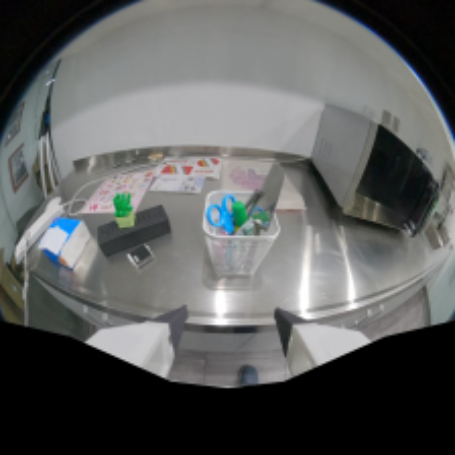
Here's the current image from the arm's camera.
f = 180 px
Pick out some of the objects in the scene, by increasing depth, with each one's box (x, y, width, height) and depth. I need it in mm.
white mesh basket: [203, 191, 77, 85]; 237 mm
gray knife: [254, 162, 30, 59]; 257 mm
blue scissors: [205, 195, 31, 41]; 263 mm
green cactus figurine: [114, 193, 22, 35]; 291 mm
small black square device: [126, 244, 28, 24]; 293 mm
black rectangular speaker: [98, 205, 73, 51]; 325 mm
printed paper sheet: [150, 175, 55, 18]; 488 mm
printed paper sheet: [81, 171, 73, 42]; 490 mm
printed paper sheet: [221, 160, 84, 51]; 540 mm
printed paper sheet: [156, 156, 65, 23]; 576 mm

